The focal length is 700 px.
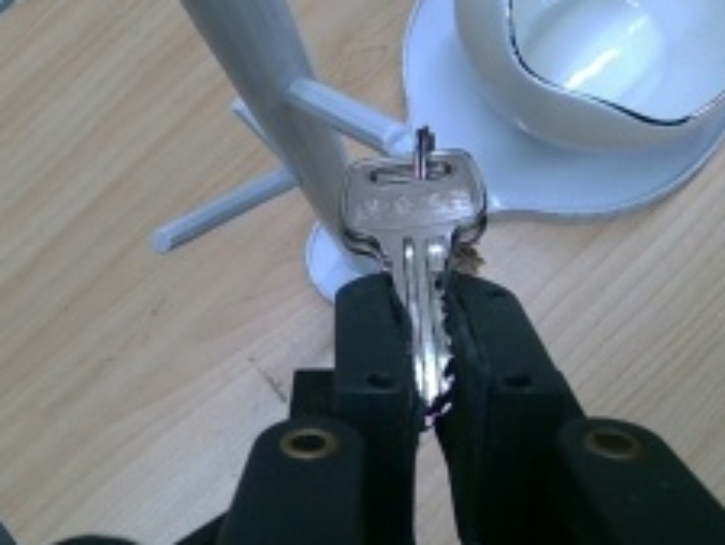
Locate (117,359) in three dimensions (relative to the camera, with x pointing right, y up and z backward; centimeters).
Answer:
(-12.7, -4.5, -35.8)

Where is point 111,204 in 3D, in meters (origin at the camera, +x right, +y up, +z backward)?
(-0.137, 0.037, -0.379)

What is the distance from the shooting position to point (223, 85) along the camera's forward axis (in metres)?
0.390

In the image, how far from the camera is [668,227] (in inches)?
13.60

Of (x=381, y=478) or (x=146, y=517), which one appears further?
(x=146, y=517)

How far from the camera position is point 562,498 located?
0.231 feet

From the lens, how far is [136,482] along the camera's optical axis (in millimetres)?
342

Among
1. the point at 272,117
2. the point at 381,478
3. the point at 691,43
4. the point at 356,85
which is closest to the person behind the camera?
the point at 381,478

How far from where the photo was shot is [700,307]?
334mm

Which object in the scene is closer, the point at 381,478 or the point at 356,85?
the point at 381,478

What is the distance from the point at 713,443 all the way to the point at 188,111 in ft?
1.030

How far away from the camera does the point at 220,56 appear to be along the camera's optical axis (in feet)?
0.499

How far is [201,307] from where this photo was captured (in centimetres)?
36.0

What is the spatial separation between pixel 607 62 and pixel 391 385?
0.318 m

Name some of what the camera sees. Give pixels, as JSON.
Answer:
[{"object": "key", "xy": [410, 230]}]

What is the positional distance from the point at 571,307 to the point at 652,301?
1.49 inches

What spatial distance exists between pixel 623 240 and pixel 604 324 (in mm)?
43

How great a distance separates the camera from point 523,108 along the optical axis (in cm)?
29.4
